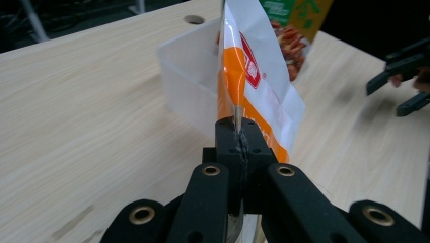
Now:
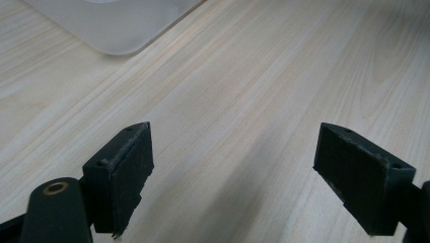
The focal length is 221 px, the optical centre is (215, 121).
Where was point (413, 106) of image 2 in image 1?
[393, 186]
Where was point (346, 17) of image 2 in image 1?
[349, 126]
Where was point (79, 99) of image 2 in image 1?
hidden
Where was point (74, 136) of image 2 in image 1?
hidden
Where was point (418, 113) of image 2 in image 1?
[396, 191]
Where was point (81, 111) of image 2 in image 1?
hidden
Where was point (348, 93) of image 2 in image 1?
[353, 176]
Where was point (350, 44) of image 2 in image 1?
[353, 144]
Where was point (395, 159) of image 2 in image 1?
on the gripper
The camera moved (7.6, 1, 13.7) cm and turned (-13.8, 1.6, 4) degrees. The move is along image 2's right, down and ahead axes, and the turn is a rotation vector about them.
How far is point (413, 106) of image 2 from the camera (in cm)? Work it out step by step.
Match in image 1: (393, 186)
Lens distortion: small
Corrected for the turn = (393, 186) rotated by (13.8, -1.6, -4) degrees = (379, 119)
Shift in x = 379 − 413 = -34 px
Pixels from centre = 379 − 215 = 164 px
Depth = (focal length × move right − pixels from centre × move ahead) ÷ shift = (221 × 7.6 − 164 × 13.7) ÷ (-34) = (1679.6 − 2246.8) ÷ (-34) = -567.2 ÷ (-34) = 16.7 cm
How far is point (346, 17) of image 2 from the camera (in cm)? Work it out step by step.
Match in image 1: (349, 126)
Lens distortion: small
Corrected for the turn = (349, 126) rotated by (13.8, -1.6, -4) degrees = (343, 63)
Shift in y = 63 − 17 = 46 px
Pixels from centre = 63 − 121 = -58 px
Depth = (focal length × move down − pixels from centre × move ahead) ÷ shift = (221 × 1 − (-58) × 13.7) ÷ 46 = (221 − (-794.6)) ÷ 46 = 1015.6 ÷ 46 = 22.1 cm
